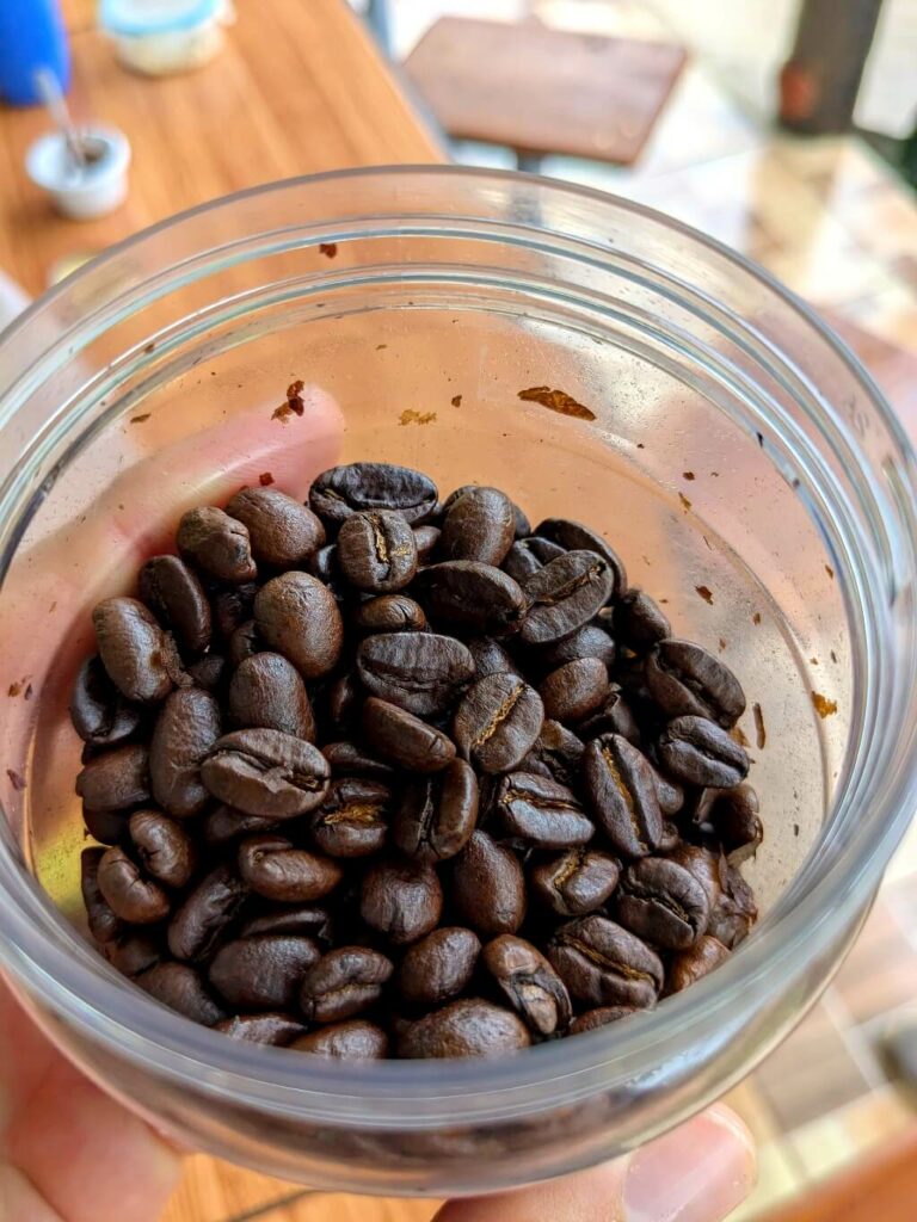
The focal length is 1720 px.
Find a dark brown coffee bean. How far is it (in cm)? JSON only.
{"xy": [266, 773], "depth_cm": 15.9}
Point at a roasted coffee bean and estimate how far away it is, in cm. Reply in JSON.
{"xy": [465, 1031], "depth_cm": 14.9}
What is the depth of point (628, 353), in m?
0.187
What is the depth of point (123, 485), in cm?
18.7
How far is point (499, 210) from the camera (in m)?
0.183
